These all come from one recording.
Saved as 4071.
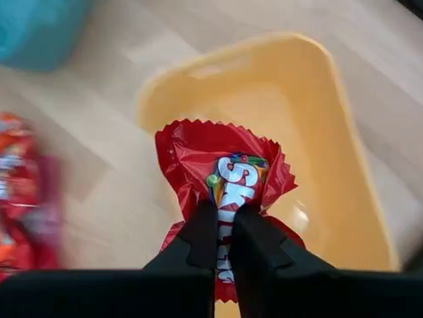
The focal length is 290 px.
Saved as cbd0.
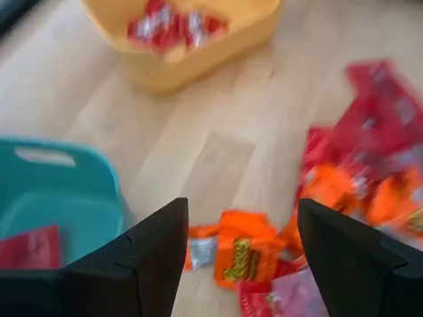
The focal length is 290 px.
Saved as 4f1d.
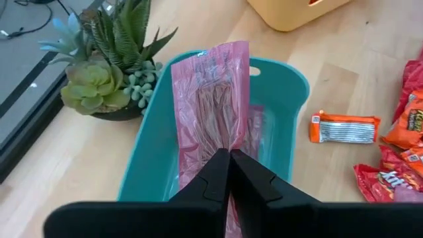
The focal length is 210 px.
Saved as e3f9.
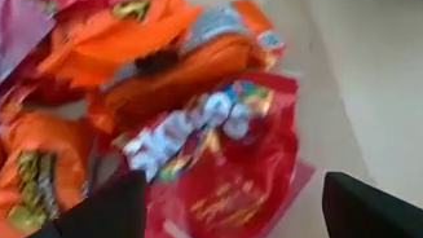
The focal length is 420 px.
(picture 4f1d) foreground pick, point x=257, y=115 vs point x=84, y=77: point x=84, y=77
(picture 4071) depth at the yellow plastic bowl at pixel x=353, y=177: 8.6 inches
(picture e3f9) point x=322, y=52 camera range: 6.7 inches
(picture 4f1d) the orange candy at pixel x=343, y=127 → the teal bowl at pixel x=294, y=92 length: 3.3 inches
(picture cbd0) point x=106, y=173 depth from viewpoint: 8.1 inches
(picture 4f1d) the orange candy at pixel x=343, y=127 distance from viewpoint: 9.7 inches
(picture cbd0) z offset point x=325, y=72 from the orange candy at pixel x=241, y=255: 4.4 inches
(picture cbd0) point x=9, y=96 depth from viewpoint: 13.1 inches
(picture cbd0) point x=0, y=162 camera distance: 8.9 inches
